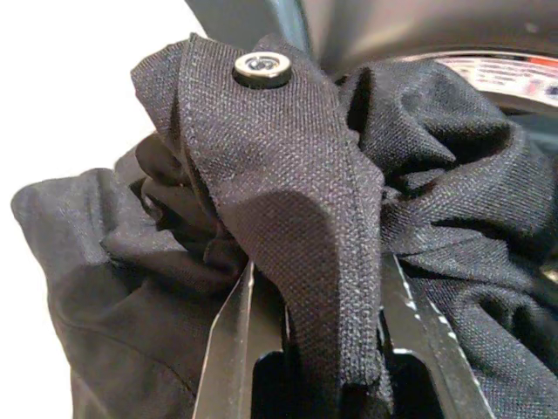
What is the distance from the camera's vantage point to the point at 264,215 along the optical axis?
0.08 metres

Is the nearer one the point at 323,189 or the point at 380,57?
the point at 323,189

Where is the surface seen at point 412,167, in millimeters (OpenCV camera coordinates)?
(44, -15, 110)

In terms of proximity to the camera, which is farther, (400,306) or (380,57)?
(380,57)

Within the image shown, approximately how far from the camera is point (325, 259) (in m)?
0.07

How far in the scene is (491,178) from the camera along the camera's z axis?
0.10 metres

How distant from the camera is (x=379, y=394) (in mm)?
69

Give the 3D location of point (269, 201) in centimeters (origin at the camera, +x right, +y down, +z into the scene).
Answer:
(-0.2, -0.3, 7.9)

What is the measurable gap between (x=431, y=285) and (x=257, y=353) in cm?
6.0

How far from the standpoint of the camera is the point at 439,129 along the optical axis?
110mm

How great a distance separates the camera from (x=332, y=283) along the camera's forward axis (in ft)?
0.23

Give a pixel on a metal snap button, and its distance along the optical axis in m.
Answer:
[261, 69], 0.092 m

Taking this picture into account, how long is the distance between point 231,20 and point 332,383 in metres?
0.21

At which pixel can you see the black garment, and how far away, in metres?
[288, 227], 0.077 metres

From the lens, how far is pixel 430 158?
4.21 inches

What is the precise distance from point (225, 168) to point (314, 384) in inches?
2.16

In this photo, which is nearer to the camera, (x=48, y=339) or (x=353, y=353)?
(x=353, y=353)

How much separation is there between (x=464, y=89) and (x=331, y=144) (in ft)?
0.21

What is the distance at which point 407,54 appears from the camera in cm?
23.7
